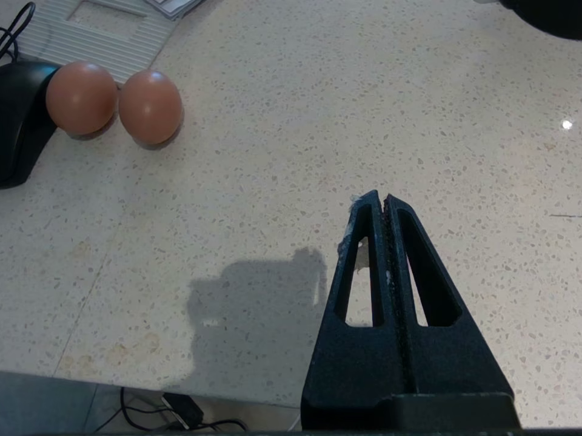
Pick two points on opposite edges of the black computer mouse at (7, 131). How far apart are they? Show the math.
Actual size ≈ 10.1 cm
Opposite edges: (7, 64), (7, 187)
Apparent size = 187 − 64 = 123 px
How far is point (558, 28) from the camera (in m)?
0.352
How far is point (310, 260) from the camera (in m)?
0.286
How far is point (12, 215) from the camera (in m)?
0.301
